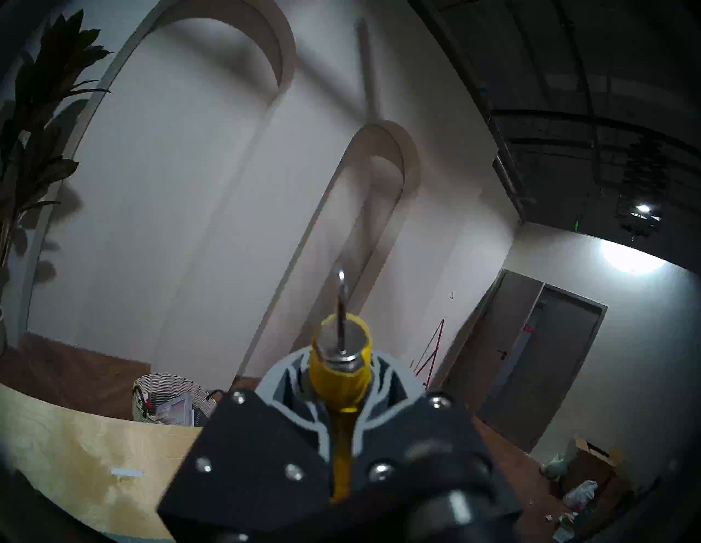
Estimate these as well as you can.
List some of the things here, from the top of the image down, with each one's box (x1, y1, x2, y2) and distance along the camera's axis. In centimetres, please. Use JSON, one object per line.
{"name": "gray door", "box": [444, 271, 544, 413], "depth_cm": 372.5}
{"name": "gray door", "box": [478, 287, 602, 452], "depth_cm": 315.0}
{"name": "woven basket", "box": [132, 373, 217, 426], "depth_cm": 107.4}
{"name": "white plastic bag", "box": [541, 454, 567, 481], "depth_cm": 233.2}

